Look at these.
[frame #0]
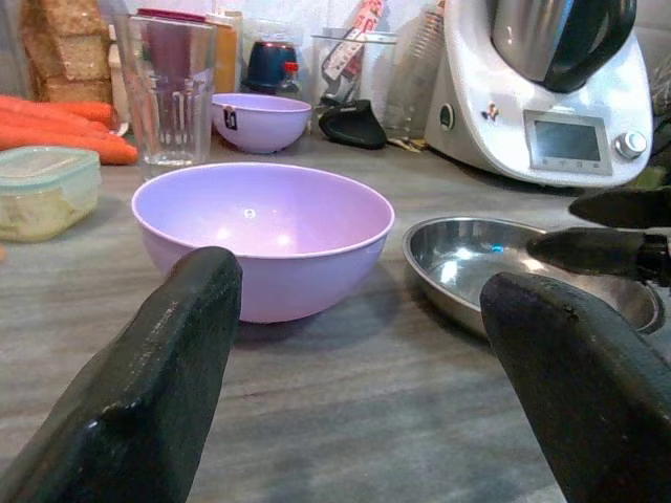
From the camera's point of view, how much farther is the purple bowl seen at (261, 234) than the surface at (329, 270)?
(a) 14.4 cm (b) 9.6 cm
(b)
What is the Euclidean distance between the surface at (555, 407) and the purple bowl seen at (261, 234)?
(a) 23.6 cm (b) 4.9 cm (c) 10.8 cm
(a)
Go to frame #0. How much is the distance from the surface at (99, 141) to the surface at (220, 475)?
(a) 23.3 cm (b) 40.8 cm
(b)
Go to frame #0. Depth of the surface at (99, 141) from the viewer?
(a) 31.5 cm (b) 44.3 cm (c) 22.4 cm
(b)
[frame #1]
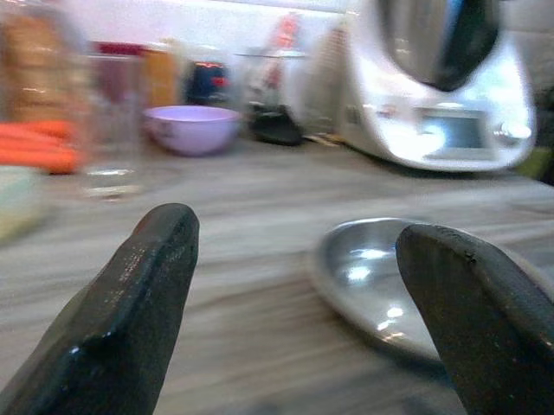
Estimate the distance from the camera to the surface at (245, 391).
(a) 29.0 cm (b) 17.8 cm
(b)
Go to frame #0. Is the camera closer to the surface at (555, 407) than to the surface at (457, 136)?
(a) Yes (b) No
(a)
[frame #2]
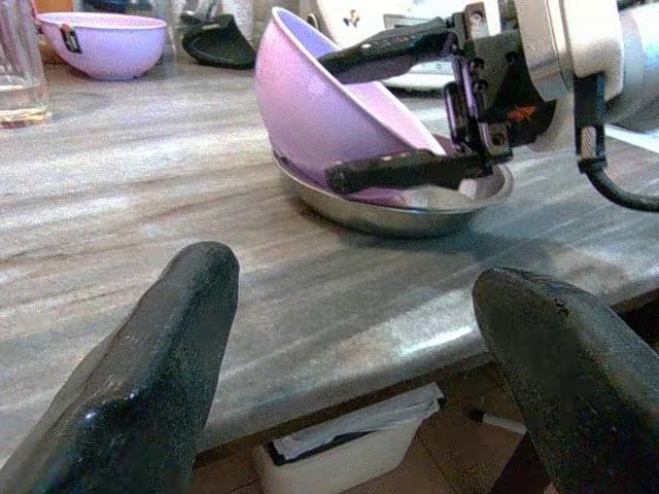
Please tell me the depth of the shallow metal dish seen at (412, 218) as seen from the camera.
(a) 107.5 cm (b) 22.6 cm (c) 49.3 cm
(b)
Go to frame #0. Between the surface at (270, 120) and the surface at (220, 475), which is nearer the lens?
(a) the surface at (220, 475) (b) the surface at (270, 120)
(a)
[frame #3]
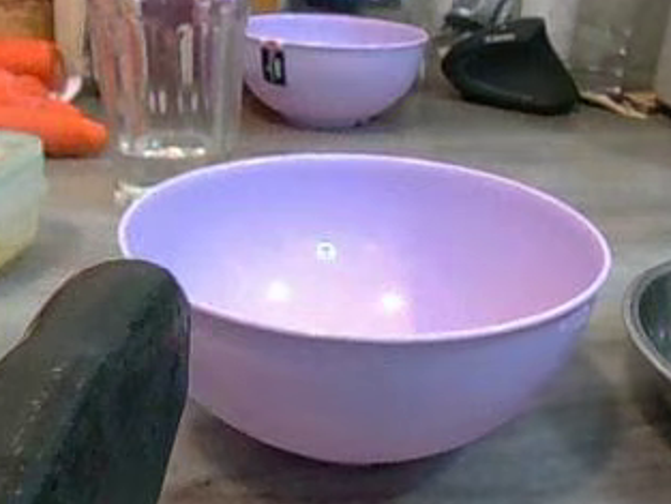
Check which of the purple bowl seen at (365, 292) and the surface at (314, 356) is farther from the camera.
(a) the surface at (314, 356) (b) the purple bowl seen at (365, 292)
(b)
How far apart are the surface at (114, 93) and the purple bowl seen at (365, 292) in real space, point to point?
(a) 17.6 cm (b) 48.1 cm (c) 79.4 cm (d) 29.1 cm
(a)
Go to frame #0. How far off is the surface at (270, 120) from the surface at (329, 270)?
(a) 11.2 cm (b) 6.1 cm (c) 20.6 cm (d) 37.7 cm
(d)
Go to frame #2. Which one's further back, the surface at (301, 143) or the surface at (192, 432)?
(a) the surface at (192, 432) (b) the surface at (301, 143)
(b)
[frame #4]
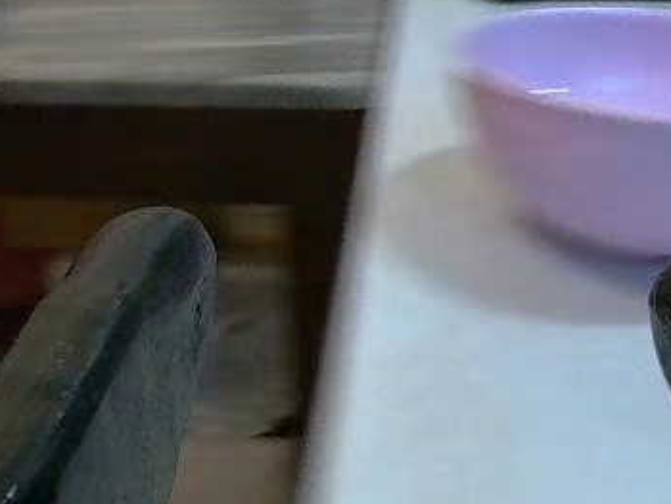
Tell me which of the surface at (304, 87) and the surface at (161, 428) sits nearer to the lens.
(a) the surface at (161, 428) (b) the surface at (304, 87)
(a)
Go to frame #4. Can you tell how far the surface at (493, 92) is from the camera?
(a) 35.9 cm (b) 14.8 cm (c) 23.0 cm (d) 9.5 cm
(c)
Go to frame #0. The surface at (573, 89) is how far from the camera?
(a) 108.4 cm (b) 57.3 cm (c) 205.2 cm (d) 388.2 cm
(b)
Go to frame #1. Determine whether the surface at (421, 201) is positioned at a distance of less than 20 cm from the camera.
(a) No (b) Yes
(a)
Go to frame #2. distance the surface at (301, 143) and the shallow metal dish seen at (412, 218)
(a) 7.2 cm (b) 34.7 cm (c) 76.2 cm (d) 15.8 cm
(a)
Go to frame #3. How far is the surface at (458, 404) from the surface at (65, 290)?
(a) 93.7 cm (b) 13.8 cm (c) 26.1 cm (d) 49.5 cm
(b)
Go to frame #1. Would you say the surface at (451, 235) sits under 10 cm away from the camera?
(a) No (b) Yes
(b)
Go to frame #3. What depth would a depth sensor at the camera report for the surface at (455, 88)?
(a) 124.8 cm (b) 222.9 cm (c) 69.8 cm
(c)
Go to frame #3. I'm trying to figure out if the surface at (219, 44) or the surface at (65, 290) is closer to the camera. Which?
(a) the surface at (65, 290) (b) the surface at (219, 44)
(a)
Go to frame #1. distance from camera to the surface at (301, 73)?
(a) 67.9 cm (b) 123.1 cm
(a)
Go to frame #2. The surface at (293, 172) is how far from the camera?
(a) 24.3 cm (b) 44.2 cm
(a)
